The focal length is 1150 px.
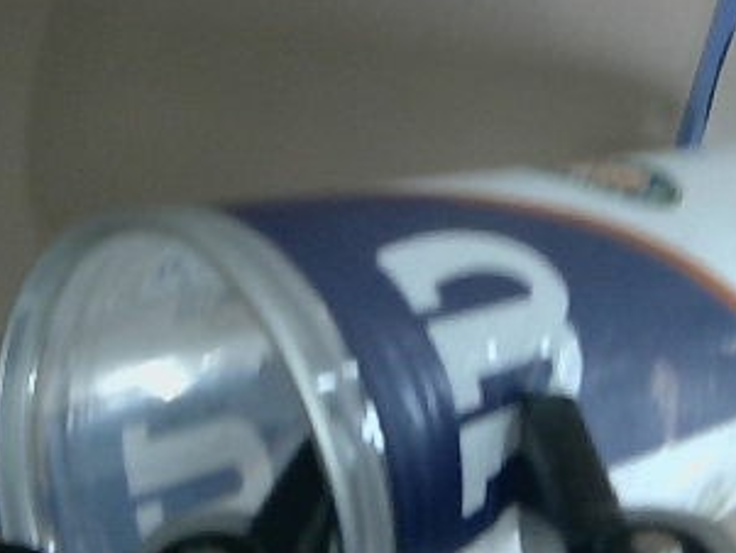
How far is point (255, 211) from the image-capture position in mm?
161

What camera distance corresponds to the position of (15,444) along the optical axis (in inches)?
7.37

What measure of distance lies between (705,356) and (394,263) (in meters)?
0.061

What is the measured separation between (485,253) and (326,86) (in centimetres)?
6.6

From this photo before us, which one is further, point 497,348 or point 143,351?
point 143,351

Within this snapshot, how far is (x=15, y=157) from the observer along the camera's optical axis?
191mm

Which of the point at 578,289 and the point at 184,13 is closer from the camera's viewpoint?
the point at 578,289

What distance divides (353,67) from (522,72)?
0.044 m

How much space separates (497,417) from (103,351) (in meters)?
0.066

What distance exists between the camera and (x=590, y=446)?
0.140 meters

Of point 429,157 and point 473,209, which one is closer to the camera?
point 473,209

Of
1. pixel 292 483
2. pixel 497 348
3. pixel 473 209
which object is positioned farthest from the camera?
pixel 473 209

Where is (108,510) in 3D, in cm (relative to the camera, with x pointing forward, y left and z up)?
(18.6, 4.1, -3.7)

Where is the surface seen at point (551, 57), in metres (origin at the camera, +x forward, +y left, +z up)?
(0.249, -0.040, 0.048)

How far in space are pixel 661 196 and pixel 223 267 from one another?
9.4 cm

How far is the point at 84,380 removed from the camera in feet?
0.601

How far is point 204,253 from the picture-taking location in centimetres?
15.3

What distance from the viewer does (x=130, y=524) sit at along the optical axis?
0.611ft

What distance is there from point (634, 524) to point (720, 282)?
0.282 ft

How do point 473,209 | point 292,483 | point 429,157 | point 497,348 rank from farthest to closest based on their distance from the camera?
point 429,157
point 473,209
point 497,348
point 292,483

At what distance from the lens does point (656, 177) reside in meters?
0.216

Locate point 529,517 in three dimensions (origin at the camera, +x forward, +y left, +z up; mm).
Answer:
(146, -20, -30)

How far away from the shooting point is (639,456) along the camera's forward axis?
179mm
